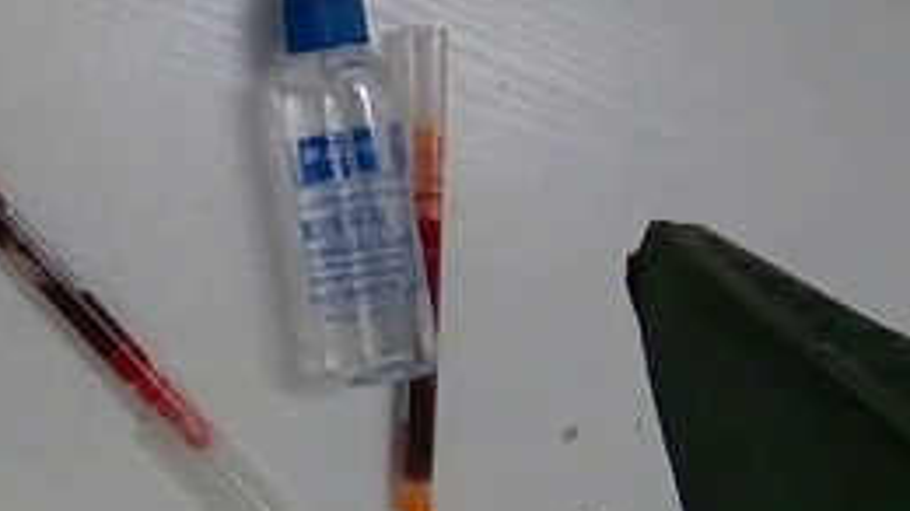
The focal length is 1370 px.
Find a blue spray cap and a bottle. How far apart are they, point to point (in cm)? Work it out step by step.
Blue spray cap: pixel (327, 19), depth ≈ 36.7 cm
Bottle: pixel (358, 264), depth ≈ 36.7 cm
Gap in the image plane ≈ 6.6 cm
Depth gap = 36.7 − 36.7 = 0.0 cm
Total distance = √(gap in the image plane² + depth gap²) = √(6.6² + 0.0²) = 6.6 cm
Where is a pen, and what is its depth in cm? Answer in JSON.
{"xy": [236, 491], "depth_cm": 37.5}
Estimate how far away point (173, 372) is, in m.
0.37
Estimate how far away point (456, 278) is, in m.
0.40
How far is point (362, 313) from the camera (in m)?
0.36
